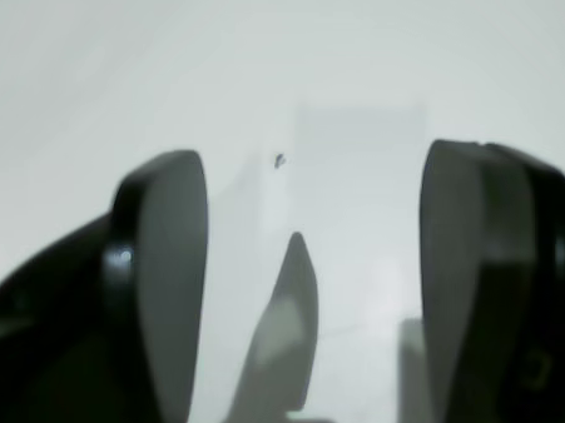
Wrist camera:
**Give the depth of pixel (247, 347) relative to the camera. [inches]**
Looks like 7.3 in.

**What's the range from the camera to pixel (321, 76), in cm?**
Somewhere near 18.9 cm.

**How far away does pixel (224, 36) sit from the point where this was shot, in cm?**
Maybe 20.0 cm.

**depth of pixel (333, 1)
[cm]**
Roughly 19.1 cm from the viewpoint.

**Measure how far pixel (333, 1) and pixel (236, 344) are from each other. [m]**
Around 0.099 m.

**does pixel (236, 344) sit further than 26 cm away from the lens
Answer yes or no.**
no

